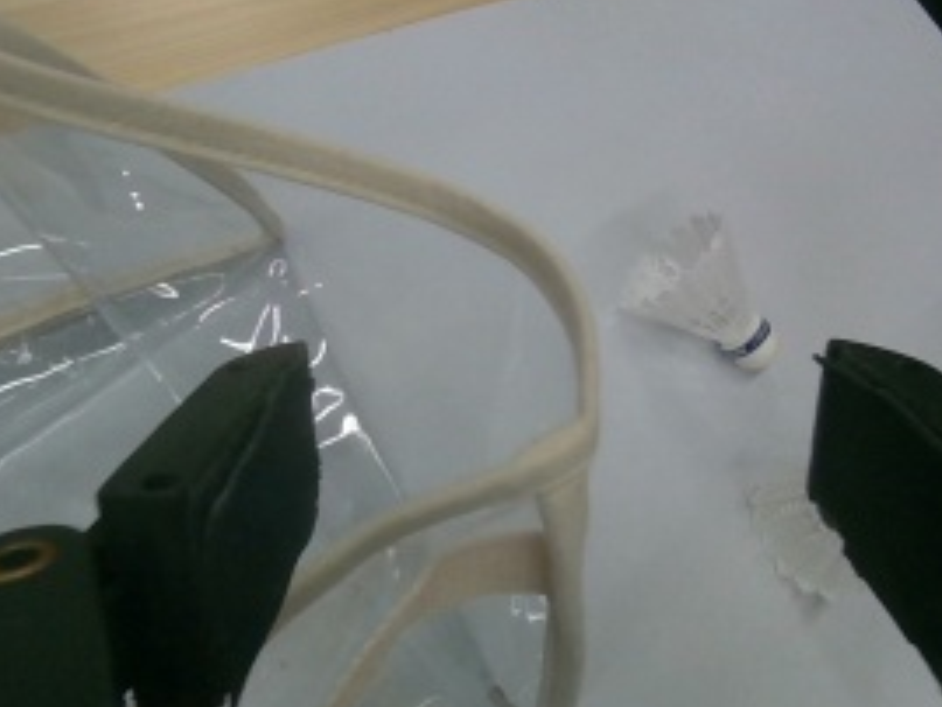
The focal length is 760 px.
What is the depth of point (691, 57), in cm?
46.8
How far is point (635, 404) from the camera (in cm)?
37.2
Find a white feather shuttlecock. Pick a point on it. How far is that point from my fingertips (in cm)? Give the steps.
Where the fingertips would meet: pixel (555, 394), depth: about 11.4 cm
White feather shuttlecock: pixel (803, 544), depth: about 37.0 cm
Forward = object depth - fingertip depth = 37.0 - 11.4 = 25.6 cm
Right of the fingertips: about 14.3 cm
Down from the fingertips: about 9.0 cm
Distance = sqrt(forward^2 + right^2 + down^2) = sqrt(25.6^2 + 14.3^2 + 9.0^2) = 30.7 cm
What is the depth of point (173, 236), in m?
0.331
